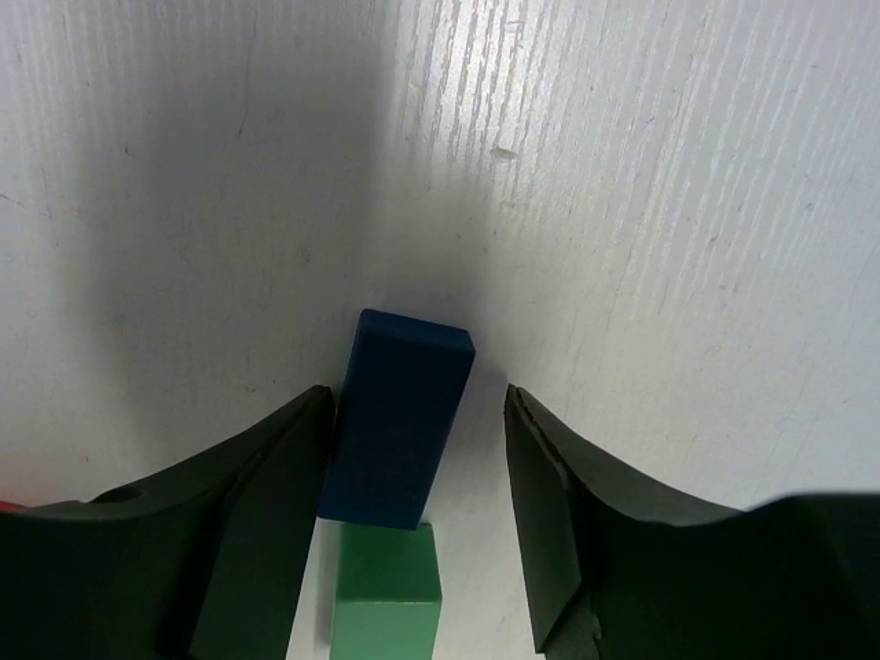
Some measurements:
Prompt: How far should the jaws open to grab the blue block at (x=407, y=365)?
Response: Around 29 mm across.

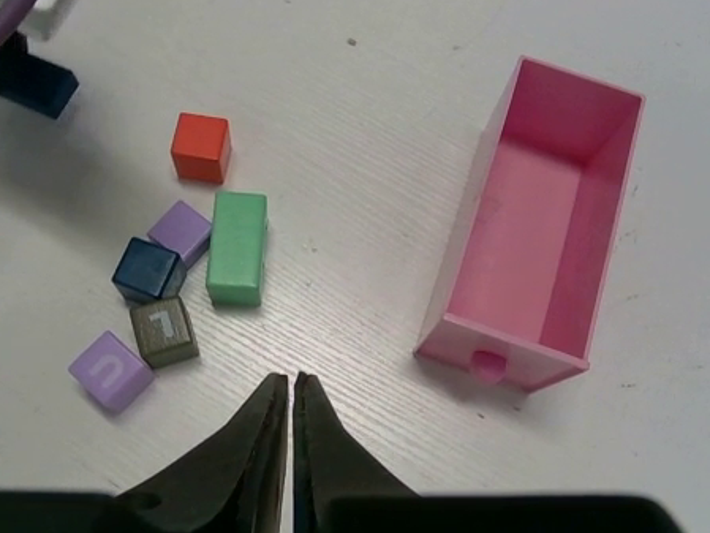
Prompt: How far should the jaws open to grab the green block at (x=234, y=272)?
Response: Around 30 mm across.

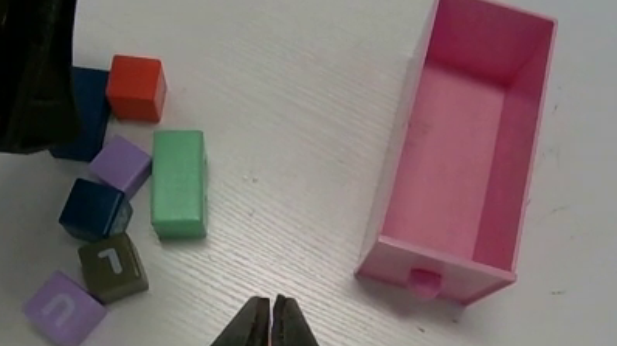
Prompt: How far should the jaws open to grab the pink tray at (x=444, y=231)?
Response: Around 78 mm across.

